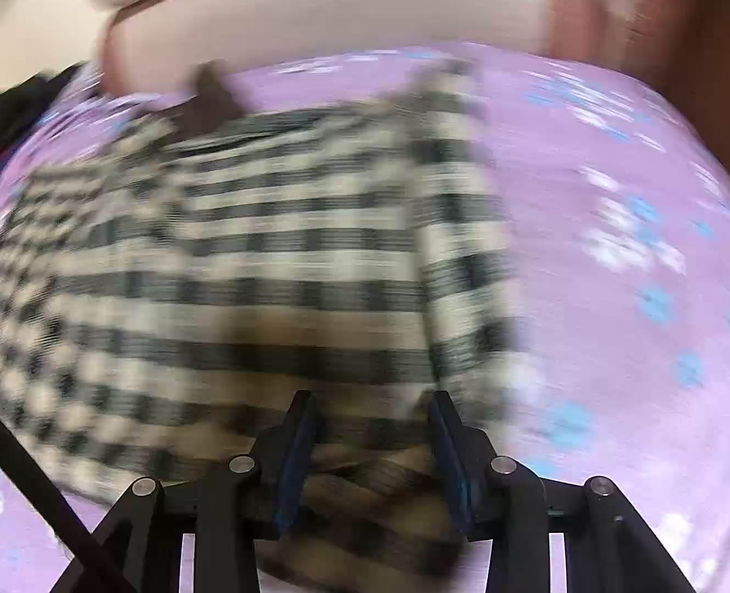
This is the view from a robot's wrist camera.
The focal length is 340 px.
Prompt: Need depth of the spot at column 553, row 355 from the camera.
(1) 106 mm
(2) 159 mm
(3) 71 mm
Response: 2

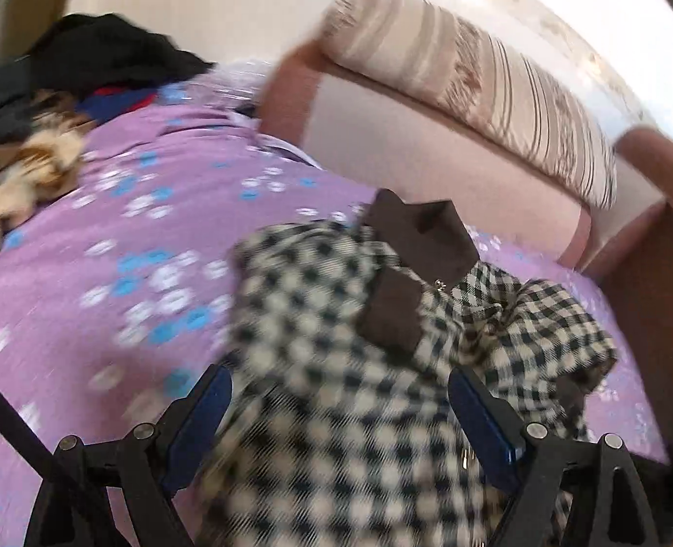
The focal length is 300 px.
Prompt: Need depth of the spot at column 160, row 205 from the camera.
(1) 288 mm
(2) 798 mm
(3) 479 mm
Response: 1

